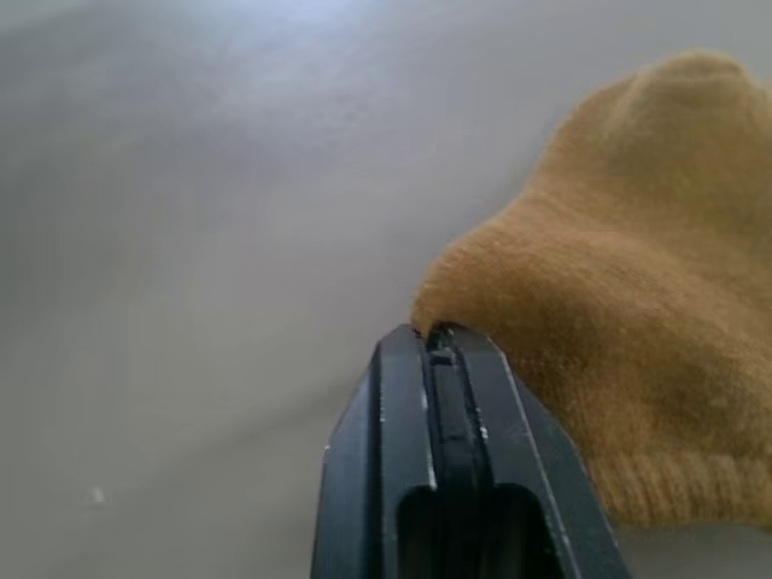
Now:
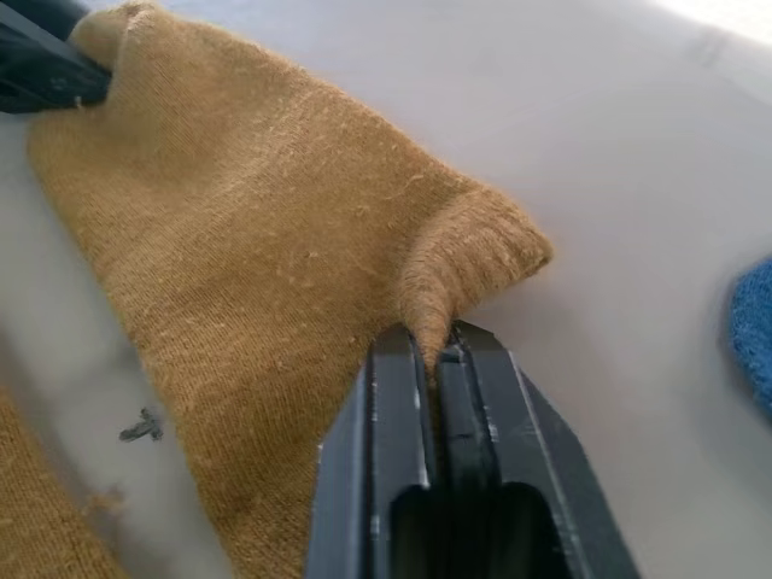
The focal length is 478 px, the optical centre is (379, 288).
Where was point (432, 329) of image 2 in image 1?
moved
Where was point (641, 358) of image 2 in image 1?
out of view
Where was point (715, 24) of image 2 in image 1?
out of view
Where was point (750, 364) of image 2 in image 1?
out of view
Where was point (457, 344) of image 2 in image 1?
on the gripper
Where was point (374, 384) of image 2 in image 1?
on the gripper
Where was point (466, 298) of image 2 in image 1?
moved
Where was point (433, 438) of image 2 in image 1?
on the gripper
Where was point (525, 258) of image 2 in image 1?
moved
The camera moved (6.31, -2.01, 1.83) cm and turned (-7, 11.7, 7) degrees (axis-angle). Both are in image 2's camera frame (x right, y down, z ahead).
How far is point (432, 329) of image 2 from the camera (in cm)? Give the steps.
Same point in image 1: it moved, so can't triangulate
Depth by eye ≈ 8.2 cm
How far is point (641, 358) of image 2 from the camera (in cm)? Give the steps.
Same point in image 1: out of view, so can't triangulate
Depth by eye ≈ 10.1 cm
